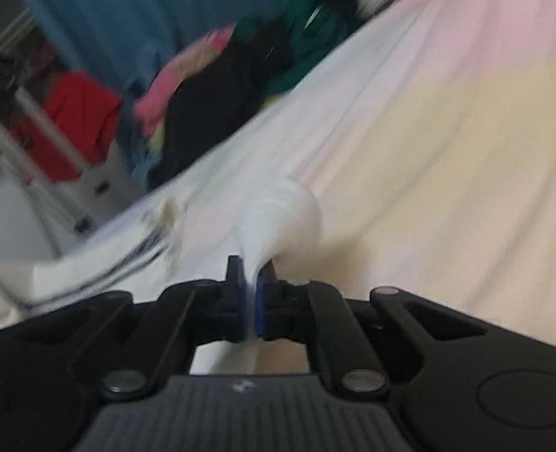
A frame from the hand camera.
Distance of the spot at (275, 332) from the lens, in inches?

About 4.0 in.

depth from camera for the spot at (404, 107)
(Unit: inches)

About 12.1 in.

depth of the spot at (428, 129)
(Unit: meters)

About 0.274 m.

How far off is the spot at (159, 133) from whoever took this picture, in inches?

About 47.5 in.

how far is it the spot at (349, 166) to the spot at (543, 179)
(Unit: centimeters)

About 14.6 cm.

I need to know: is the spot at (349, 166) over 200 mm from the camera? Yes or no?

Yes.

